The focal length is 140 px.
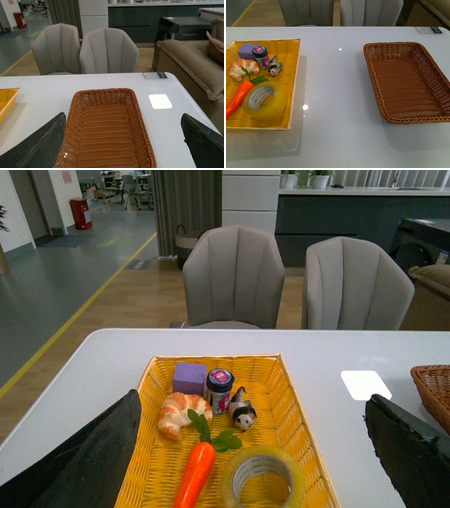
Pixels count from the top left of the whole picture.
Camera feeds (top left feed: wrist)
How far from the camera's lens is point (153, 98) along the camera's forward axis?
64.9 centimetres

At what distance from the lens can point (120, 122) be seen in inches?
20.08

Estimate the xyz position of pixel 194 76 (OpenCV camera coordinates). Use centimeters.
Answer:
(60.9, -6.7, 101.6)

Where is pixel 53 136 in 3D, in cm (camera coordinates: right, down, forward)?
(-3.4, 2.9, 8.1)

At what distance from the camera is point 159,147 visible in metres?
0.439

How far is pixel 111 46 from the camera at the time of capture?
3.538 ft

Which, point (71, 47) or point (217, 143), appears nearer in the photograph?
point (217, 143)

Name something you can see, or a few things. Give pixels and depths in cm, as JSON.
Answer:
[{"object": "basket", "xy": [104, 93], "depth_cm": 57.7}]

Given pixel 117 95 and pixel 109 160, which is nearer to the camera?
pixel 109 160

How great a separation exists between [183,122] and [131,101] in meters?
0.444

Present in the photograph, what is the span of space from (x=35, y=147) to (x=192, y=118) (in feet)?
0.305

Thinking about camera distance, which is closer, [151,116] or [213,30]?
[151,116]

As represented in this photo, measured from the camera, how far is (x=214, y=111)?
898mm

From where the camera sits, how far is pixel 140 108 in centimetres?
58.5

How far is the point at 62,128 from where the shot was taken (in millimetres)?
92

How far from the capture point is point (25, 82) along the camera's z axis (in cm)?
76.9

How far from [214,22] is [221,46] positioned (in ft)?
1.639

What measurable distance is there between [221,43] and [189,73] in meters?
0.429
